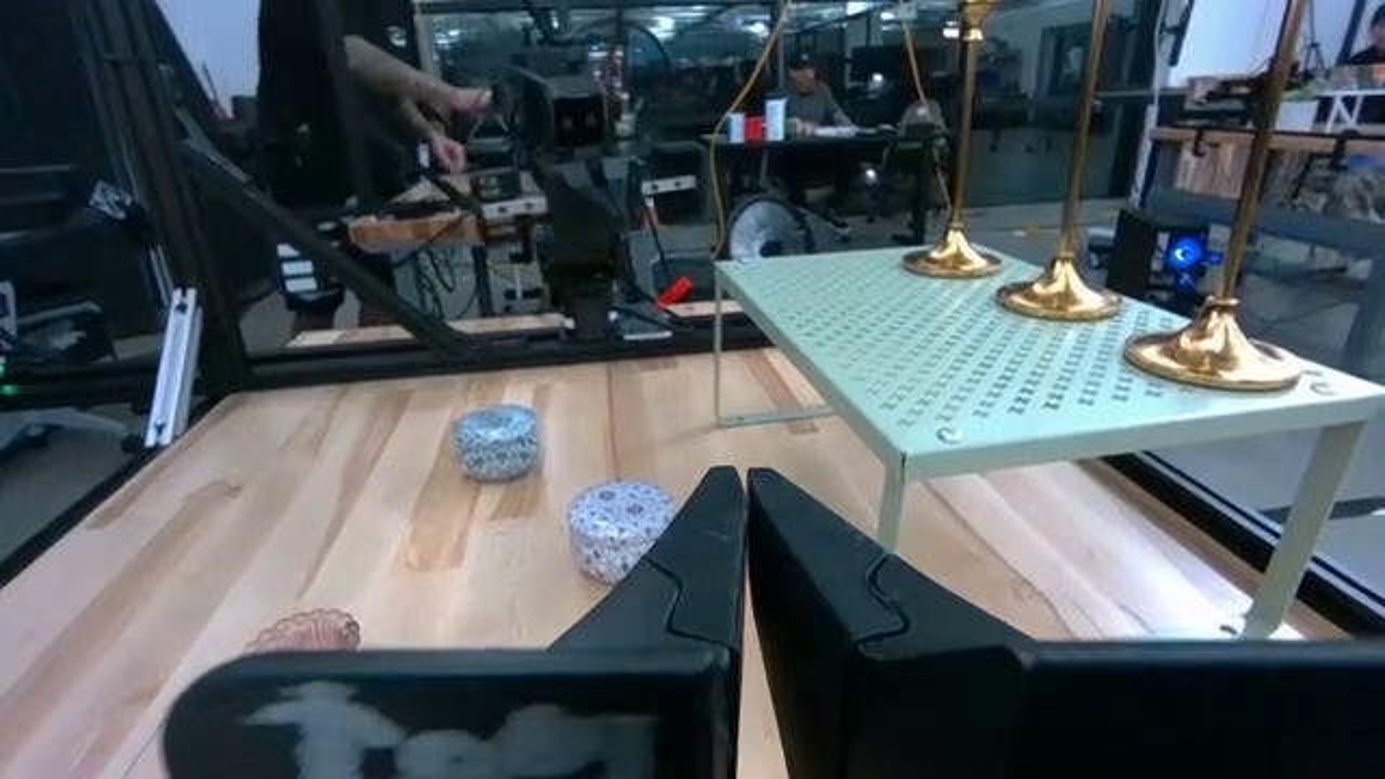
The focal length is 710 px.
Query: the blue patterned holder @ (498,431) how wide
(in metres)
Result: About 0.060 metres.
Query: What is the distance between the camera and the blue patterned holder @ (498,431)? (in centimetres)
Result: About 50.8 centimetres.
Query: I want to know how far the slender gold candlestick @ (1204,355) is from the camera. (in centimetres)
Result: About 30.3 centimetres.
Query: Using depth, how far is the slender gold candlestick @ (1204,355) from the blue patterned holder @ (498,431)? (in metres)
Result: About 0.417 metres.
